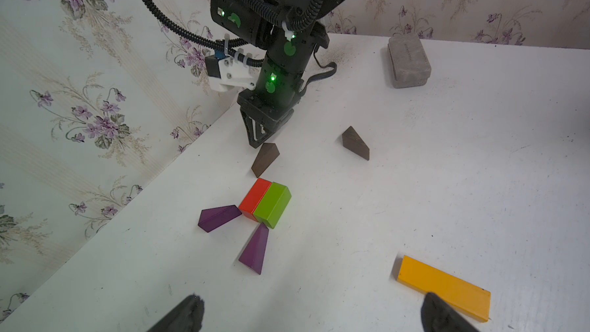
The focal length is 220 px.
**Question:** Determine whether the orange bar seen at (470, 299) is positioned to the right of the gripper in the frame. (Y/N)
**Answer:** Y

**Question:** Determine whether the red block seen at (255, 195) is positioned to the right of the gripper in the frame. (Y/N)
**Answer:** N

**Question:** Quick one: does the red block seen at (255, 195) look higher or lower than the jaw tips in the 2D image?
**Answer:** The red block seen at (255, 195) is higher in the 2D image.

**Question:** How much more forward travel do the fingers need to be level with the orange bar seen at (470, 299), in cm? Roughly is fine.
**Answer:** The orange bar seen at (470, 299) is 10 cm ahead.

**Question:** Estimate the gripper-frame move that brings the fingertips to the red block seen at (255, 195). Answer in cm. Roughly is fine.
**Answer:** The fingertips will meet the red block seen at (255, 195) after a gripper-frame move of 9 cm left, 9 cm down and 24 cm forward.

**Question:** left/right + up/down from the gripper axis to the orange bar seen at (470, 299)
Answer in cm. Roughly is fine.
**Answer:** The in-plane displacement from the gripper axis to the orange bar seen at (470, 299) amounts to 17 cm right and 13 cm down.

